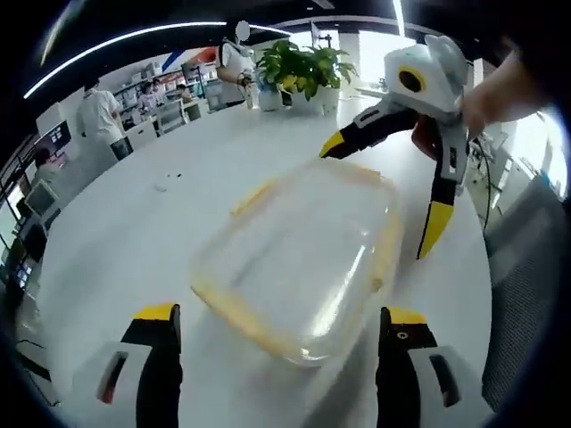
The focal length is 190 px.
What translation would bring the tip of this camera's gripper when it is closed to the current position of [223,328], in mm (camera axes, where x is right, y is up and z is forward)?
(-50, -46, 19)

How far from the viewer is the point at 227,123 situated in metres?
0.657

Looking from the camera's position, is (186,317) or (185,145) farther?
(185,145)

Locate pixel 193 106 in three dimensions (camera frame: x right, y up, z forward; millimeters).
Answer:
(-1500, 1906, 2486)

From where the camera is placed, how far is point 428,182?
0.286 m

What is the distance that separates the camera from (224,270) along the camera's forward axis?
189 mm

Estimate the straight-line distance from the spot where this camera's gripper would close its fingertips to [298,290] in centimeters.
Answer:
5.0

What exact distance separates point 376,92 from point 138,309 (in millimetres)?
3942

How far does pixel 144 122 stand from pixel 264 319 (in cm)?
307.6

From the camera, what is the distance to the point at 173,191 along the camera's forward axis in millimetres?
317

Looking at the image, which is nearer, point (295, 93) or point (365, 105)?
point (295, 93)

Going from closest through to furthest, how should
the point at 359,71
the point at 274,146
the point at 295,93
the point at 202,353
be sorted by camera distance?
the point at 202,353, the point at 274,146, the point at 295,93, the point at 359,71

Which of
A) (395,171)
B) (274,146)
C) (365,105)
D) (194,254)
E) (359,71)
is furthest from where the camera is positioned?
(359,71)

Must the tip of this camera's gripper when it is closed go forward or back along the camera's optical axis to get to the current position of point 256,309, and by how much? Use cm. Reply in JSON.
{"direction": "forward", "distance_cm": 3.2}

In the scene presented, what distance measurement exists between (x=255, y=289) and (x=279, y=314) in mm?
35

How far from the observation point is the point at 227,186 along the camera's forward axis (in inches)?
12.04

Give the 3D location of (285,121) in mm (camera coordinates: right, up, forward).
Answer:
(11, 336, 582)

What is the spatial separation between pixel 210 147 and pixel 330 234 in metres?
0.414

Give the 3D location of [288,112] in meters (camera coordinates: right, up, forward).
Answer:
(0.024, 0.450, 0.700)

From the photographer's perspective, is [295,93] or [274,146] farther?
[295,93]

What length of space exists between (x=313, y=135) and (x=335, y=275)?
1.294 feet

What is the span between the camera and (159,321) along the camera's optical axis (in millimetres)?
70

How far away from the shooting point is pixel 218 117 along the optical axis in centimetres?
80.2

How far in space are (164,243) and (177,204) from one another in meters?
0.087

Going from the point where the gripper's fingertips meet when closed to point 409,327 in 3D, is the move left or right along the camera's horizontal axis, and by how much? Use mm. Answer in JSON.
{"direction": "right", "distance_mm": 64}

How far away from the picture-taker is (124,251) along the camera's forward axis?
0.698 feet

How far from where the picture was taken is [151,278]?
0.181 meters
